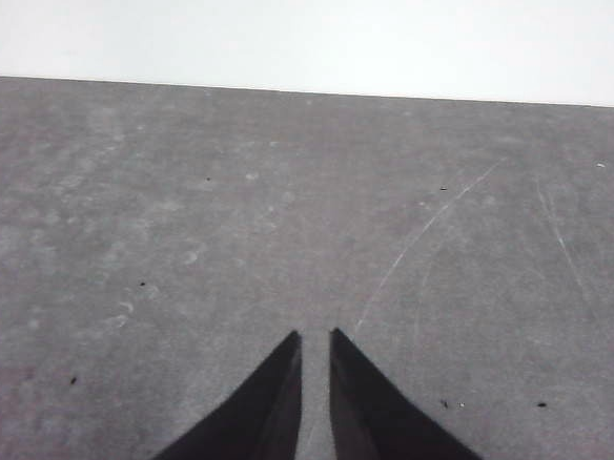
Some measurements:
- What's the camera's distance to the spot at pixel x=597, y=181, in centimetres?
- approx. 49.2 cm
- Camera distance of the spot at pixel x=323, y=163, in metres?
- approx. 0.492 m
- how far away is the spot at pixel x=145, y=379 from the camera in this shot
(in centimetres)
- approx. 25.4 cm
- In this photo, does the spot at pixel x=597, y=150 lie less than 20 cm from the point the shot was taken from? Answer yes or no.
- no
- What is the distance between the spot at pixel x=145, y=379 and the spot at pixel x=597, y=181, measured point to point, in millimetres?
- approx. 474 mm
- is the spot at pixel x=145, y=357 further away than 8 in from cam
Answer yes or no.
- yes
